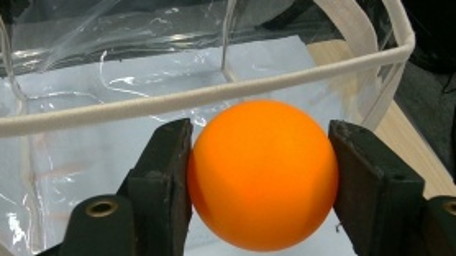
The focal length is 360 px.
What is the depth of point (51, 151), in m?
0.35
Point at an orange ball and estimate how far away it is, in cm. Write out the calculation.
Pixel: (263, 163)
Edges: (209, 123), (315, 228)
Span in pixels = √((315 - 209)² + (228 - 123)²) = 149 px
Physical span ≈ 3.9 cm
Distance from the camera = focal length · physical span / span in pixels = 360 · 3.9 / 149 = 9.4 cm
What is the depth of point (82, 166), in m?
0.34
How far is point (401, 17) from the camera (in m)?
0.21
